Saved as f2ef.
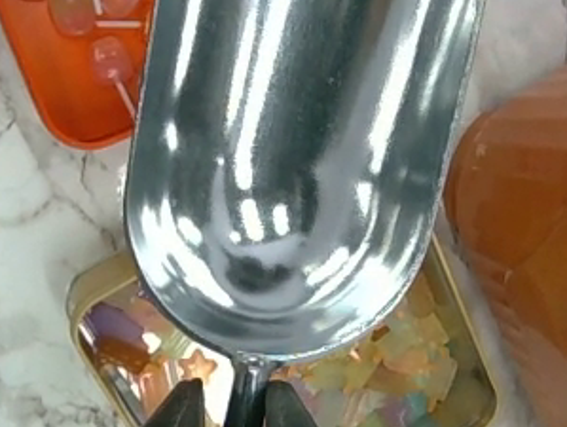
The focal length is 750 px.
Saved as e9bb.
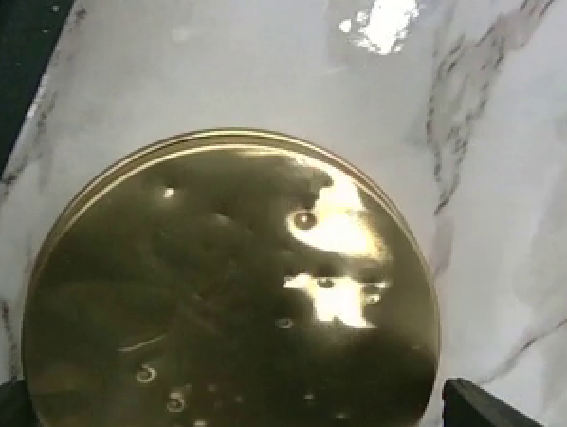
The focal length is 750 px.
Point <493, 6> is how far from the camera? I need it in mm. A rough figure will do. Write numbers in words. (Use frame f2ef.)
Four hundred thirty-five millimetres

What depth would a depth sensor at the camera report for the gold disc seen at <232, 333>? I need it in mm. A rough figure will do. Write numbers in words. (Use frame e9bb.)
One hundred thirty-eight millimetres

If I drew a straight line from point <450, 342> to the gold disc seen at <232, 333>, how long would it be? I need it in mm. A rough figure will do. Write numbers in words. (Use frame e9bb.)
Fifty-two millimetres

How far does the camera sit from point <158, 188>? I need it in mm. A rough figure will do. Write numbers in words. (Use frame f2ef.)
One hundred forty millimetres

